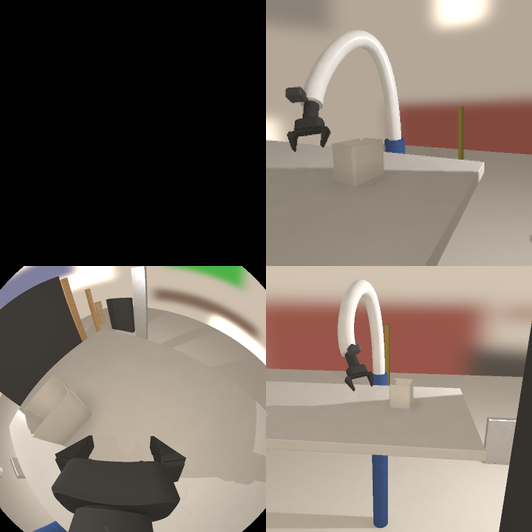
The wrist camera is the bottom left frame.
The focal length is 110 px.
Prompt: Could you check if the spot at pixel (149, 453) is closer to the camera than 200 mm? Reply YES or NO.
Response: YES

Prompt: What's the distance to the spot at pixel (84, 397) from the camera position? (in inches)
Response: 8.9 in

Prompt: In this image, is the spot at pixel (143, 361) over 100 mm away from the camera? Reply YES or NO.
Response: YES

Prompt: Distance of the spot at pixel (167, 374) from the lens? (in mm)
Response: 241 mm

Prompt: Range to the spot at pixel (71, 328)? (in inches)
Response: 18.8 in

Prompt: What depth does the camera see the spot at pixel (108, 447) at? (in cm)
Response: 17.2 cm

